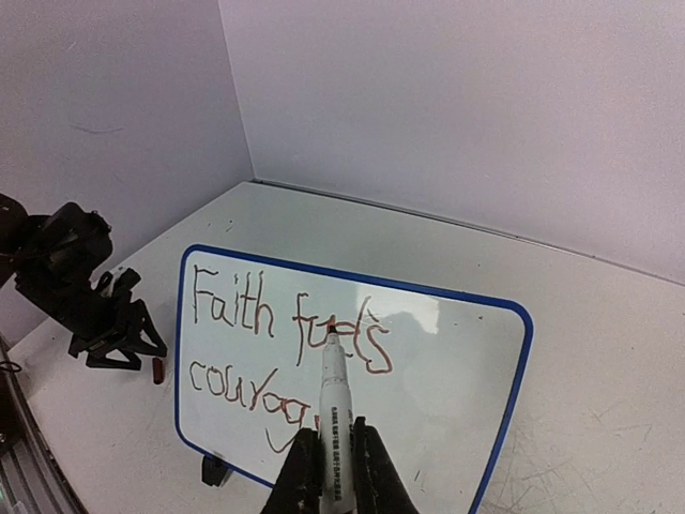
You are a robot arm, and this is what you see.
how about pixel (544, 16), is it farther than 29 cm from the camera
yes
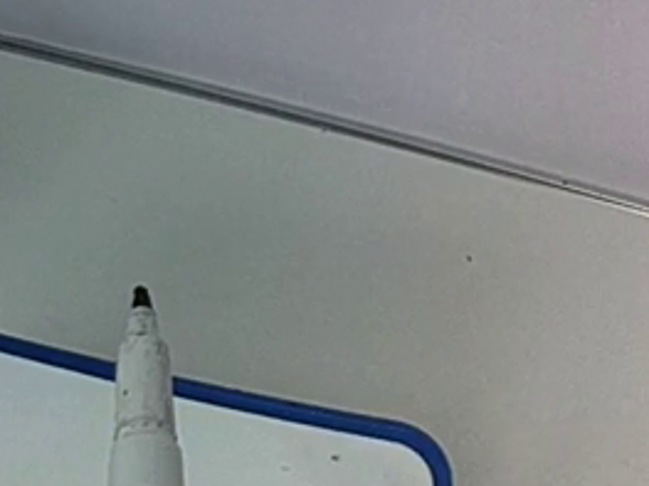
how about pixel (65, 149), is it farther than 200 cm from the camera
no
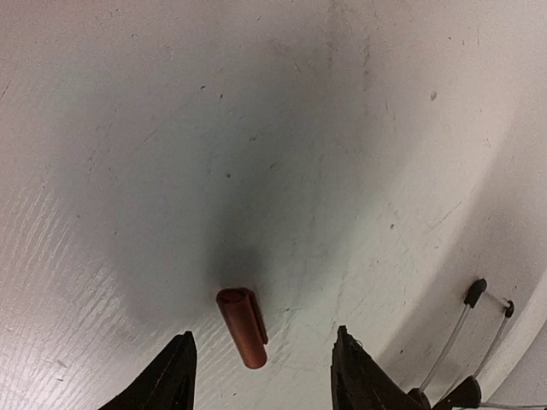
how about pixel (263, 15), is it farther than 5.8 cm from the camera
yes
